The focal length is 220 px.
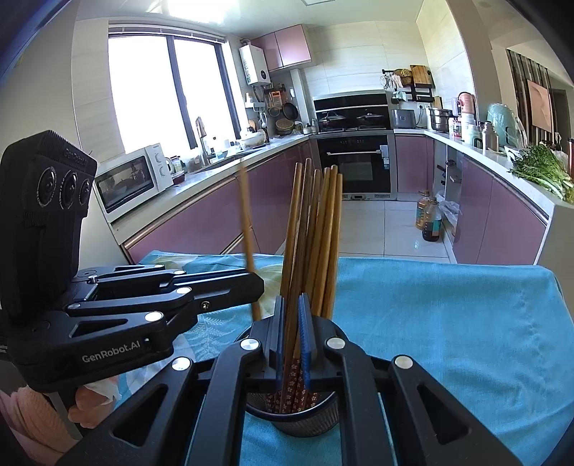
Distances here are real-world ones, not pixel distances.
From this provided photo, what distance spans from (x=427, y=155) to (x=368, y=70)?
1.263 meters

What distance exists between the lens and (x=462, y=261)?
3.230 feet

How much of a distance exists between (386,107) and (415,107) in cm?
38.8

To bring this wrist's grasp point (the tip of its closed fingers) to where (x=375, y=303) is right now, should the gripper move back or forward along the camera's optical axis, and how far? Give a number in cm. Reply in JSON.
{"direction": "forward", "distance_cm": 13.5}

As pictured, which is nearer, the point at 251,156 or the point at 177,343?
the point at 177,343

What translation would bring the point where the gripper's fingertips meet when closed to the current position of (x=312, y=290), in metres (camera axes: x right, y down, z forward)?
(0.015, -0.009, 0.015)

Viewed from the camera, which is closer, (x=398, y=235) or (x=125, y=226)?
(x=125, y=226)

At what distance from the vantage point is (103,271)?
109 millimetres

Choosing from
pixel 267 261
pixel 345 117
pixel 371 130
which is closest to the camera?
pixel 267 261

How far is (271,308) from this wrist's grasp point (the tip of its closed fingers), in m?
0.183

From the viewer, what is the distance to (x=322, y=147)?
2154 millimetres

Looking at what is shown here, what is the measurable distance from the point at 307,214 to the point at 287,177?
5.702 feet

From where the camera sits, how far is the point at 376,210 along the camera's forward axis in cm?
207.5

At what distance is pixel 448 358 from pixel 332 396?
16.5cm

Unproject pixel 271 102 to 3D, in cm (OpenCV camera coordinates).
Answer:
(-20.5, -179.4, 227.6)

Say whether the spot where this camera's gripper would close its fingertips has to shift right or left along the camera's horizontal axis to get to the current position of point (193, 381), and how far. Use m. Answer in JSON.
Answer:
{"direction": "left", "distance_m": 0.034}

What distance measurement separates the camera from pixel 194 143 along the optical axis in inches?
63.24

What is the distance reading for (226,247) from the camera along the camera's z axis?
1.101 meters

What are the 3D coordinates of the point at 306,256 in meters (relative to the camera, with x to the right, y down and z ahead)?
(0.012, 0.006, 0.147)

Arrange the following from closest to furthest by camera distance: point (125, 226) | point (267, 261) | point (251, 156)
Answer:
point (267, 261) < point (125, 226) < point (251, 156)

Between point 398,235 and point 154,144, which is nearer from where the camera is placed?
point 154,144

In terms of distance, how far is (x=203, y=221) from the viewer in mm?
942

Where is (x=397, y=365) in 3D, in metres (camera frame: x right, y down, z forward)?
(0.037, 0.040, 0.061)

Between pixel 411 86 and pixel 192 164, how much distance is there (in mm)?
2489

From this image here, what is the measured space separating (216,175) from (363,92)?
6.950 ft

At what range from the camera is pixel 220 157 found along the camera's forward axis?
1.622m

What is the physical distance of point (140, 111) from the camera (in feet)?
3.511
